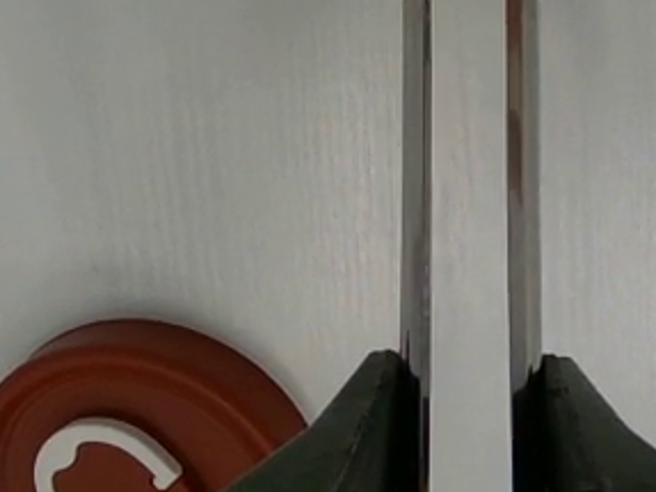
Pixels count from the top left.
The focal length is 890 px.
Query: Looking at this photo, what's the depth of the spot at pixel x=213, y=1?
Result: 25.3 centimeters
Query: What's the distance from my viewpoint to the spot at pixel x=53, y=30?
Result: 26.9 centimeters
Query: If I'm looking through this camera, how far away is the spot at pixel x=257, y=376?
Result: 28.2 centimeters
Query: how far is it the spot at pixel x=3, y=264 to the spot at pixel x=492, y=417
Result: 15.9 centimeters
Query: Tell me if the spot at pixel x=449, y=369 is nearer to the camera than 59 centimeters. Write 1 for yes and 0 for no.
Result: 1
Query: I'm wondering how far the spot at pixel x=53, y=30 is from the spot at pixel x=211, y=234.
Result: 7.1 centimeters
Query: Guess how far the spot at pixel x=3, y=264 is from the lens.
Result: 29.7 centimeters
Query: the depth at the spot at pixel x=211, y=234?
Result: 27.4 centimeters
